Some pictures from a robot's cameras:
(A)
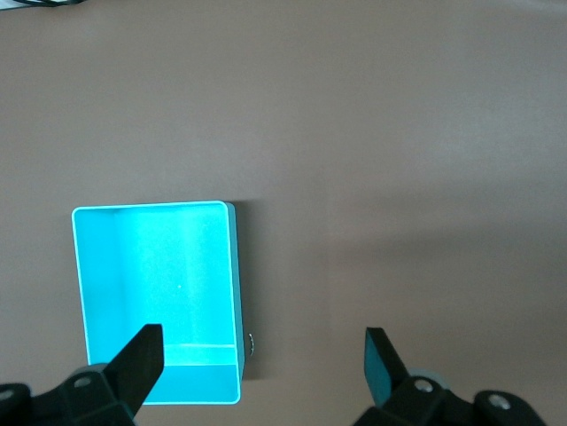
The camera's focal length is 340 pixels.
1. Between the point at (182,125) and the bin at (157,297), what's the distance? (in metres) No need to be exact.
A string stretched from the point at (182,125) to the bin at (157,297) would measure 0.32 metres.
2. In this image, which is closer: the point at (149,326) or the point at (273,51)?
Checking the point at (149,326) against the point at (273,51), the one with less depth is the point at (149,326).
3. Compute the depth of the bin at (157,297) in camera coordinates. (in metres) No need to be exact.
The estimated depth of the bin at (157,297) from the camera is 0.63 metres.
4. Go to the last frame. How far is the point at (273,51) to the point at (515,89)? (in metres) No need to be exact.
The point at (273,51) and the point at (515,89) are 0.41 metres apart.
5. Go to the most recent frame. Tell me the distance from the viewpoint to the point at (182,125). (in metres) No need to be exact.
The distance from the camera to the point at (182,125) is 0.60 metres.
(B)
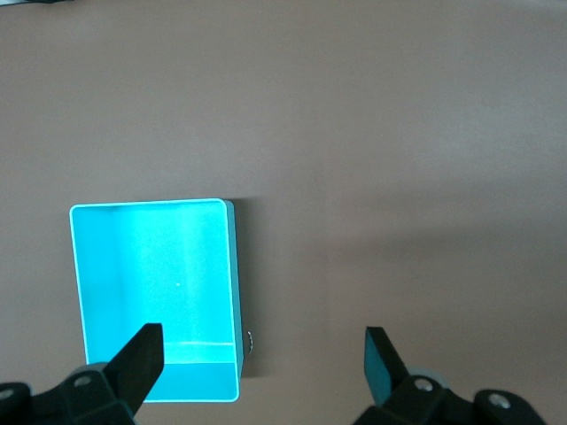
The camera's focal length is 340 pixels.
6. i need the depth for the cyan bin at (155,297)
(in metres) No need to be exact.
Relative to the camera, the cyan bin at (155,297) sits at a depth of 0.63 metres.
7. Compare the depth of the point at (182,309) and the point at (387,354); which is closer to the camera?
The nearer to the camera, of the point at (182,309) and the point at (387,354), is the point at (387,354).
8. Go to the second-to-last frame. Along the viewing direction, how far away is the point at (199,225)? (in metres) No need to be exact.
The point at (199,225) is at a depth of 0.62 metres.
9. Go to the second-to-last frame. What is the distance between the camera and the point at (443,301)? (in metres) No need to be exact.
Seen from the camera, the point at (443,301) lies at a depth of 0.61 metres.
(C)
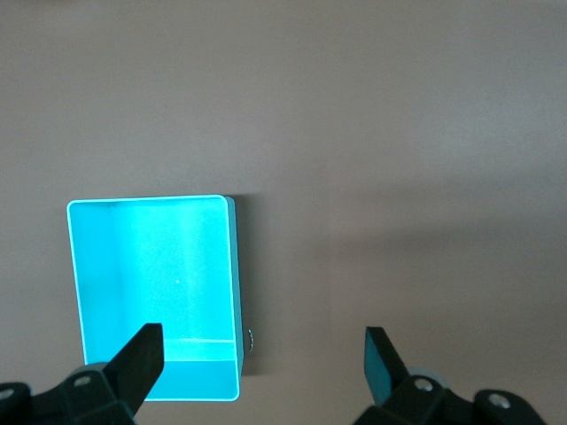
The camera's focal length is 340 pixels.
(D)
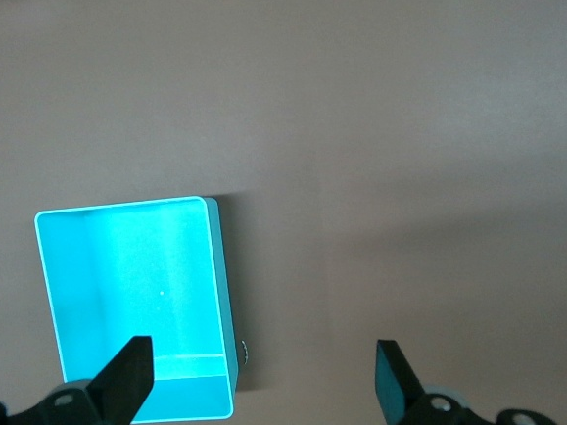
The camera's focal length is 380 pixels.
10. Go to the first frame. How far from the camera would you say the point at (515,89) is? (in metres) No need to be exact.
The image puts the point at (515,89) at a depth of 0.57 metres.
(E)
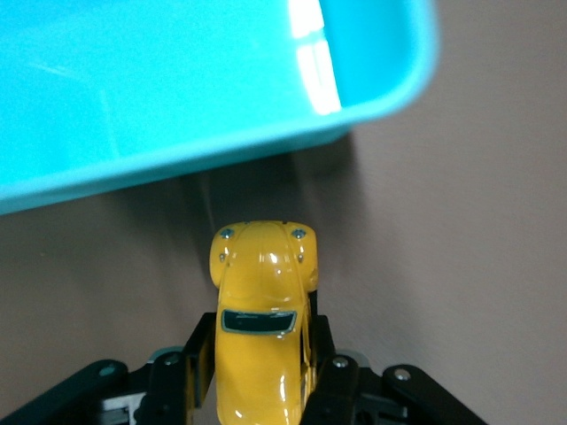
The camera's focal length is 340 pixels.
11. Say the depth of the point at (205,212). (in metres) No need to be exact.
The distance from the camera to the point at (205,212) is 0.19 metres.
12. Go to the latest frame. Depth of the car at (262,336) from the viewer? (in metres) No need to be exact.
In camera coordinates, the car at (262,336) has a depth of 0.13 metres.
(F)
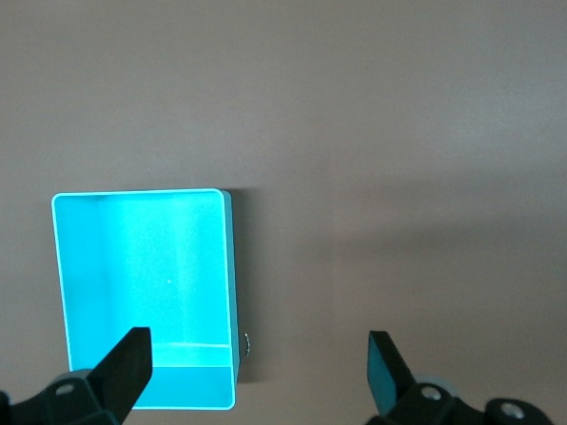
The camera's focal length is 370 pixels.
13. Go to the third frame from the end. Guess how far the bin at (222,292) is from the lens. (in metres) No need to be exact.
The image puts the bin at (222,292) at a depth of 0.58 metres.
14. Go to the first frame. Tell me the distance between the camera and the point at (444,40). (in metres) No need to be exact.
Relative to the camera, the point at (444,40) sits at a depth of 0.57 metres.
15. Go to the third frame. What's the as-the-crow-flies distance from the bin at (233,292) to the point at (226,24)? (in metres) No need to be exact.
The point at (226,24) lies at a distance from the bin at (233,292) of about 0.44 metres.
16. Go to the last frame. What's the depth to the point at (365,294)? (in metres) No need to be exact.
From the lens, the point at (365,294) is about 0.61 metres away.
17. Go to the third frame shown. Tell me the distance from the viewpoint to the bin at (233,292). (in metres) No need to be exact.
Along the camera's viewing axis, the bin at (233,292) is 0.54 metres out.
